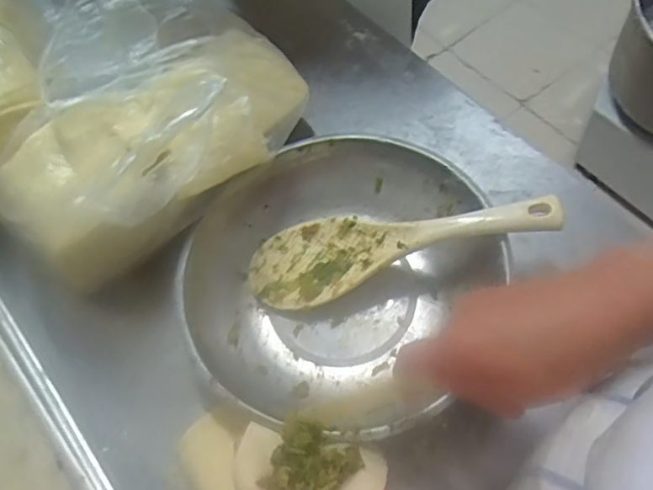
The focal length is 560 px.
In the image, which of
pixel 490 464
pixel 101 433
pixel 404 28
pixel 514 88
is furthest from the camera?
pixel 514 88

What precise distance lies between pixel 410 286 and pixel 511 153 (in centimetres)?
16.9

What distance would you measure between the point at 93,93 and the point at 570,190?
0.408 m

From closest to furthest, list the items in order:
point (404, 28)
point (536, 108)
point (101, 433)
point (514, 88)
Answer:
point (101, 433) → point (404, 28) → point (536, 108) → point (514, 88)

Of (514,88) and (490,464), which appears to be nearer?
(490,464)

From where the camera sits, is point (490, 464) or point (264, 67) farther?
point (264, 67)

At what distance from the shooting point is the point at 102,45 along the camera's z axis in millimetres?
445

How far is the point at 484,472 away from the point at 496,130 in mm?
308

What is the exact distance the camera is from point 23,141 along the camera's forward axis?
446 mm

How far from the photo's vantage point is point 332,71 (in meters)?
0.596

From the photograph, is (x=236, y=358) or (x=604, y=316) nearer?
(x=604, y=316)

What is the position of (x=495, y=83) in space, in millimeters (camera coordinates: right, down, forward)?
(504, -482, 1681)

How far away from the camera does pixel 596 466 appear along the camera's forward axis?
19.0 cm

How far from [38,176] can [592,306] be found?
0.396 meters

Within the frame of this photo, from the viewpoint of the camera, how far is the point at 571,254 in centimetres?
45.7

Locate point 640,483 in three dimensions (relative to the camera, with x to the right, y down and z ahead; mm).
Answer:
(95, 72, 169)

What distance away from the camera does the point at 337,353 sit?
454 mm

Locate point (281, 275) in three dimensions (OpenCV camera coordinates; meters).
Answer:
(-0.039, 0.026, 0.484)

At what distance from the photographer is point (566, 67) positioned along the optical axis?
1633mm

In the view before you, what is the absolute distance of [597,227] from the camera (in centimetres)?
46.6

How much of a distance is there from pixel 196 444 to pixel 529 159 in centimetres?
37.9

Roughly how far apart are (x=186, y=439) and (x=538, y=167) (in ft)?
1.257

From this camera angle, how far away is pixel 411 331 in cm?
45.3
